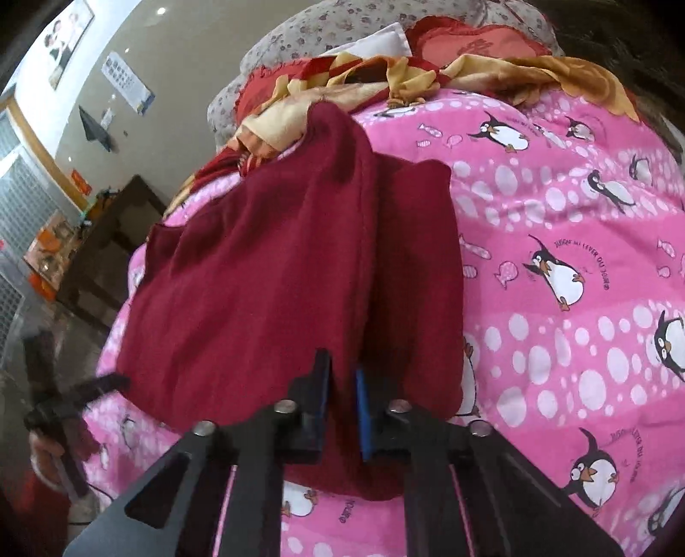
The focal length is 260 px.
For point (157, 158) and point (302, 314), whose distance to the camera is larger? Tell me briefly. That's point (157, 158).
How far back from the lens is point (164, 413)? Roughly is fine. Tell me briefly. It's 18 cm away.
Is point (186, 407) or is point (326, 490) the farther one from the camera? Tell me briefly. Point (186, 407) is more distant.
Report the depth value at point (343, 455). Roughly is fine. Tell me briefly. Close to 10 cm.
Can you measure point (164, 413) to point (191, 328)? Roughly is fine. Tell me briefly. Around 9 cm.
